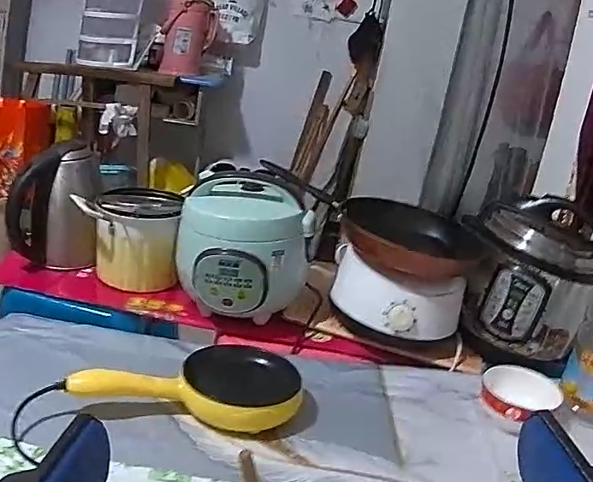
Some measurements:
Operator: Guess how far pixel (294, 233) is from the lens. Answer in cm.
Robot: About 81.0 centimeters from the camera.
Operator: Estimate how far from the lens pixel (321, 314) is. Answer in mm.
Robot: Depth: 906 millimeters.
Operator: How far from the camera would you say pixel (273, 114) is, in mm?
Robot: It's about 2344 millimeters away.
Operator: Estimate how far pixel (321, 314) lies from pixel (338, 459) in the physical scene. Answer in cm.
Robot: Somewhere around 35.7 centimeters.
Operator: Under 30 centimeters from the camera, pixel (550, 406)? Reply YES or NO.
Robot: NO
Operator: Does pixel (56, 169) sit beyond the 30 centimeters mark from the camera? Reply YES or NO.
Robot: YES
